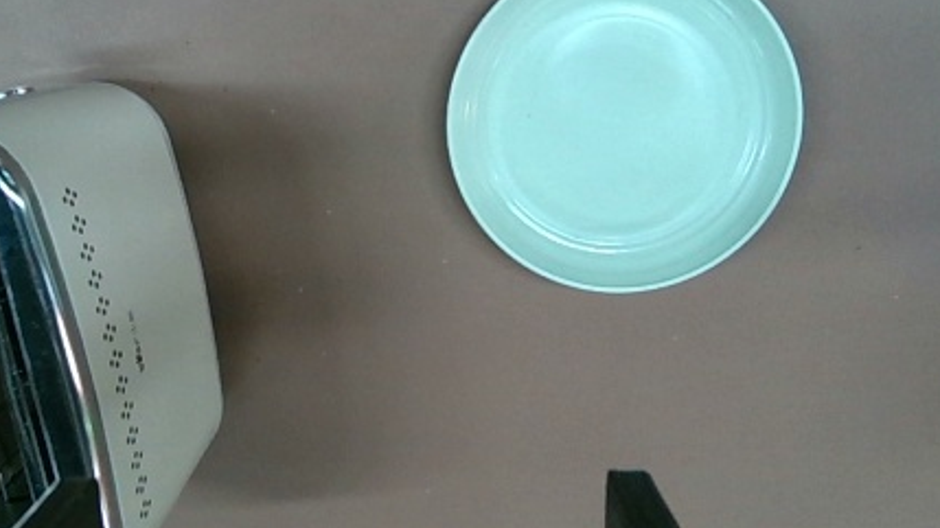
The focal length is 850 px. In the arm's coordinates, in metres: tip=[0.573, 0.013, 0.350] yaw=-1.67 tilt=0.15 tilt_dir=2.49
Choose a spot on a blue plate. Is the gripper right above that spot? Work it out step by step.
Blue plate: at (623, 108)
Going straight down, the gripper lands at: (445, 144)
Offset right in the picture ≈ 0.104 m
Offset up in the picture ≈ 0.022 m
Picture right, in the arm's axes = (cos(yaw), sin(yaw)) = (cos(-1.67), sin(-1.67)) = (-0.099, -0.995)
Picture up, in the arm's axes = (-sin(yaw), cos(yaw)) = (0.995, -0.099)
Move = offset right × picture right + offset up × picture up = 0.104 × (-0.099, -0.995) + 0.022 × (0.995, -0.099) = (0.012, -0.106) m
Goal = tip + move = (0.573, 0.013) + (0.012, -0.106) = (0.585, -0.093) m
Length of the move = √(0.012² + (-0.106)²) = 0.107 m
Lined up (within 0.02 m)? 0.107 ≥ 0.02, so no
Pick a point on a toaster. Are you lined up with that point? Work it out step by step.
Toaster: at (1, 233)
Going straight down, the gripper lands at: (445, 144)
Offset right in the picture ≈ -0.174 m
Offset up in the picture ≈ 0.000 m
Picture right, in the arm's axes = (cos(yaw), sin(yaw)) = (cos(-1.67), sin(-1.67)) = (-0.099, -0.995)
Picture up, in the arm's axes = (-sin(yaw), cos(yaw)) = (0.995, -0.099)
Move = offset right × picture right + offset up × picture up = -0.174 × (-0.099, -0.995) + 0.000 × (0.995, -0.099) = (0.017, 0.173) m
Goal = tip + move = (0.573, 0.013) + (0.017, 0.173) = (0.590, 0.186) m
Length of the move = √(0.017² + 0.173²) = 0.174 m
Lined up (within 0.02 m)? 0.174 ≥ 0.02, so no
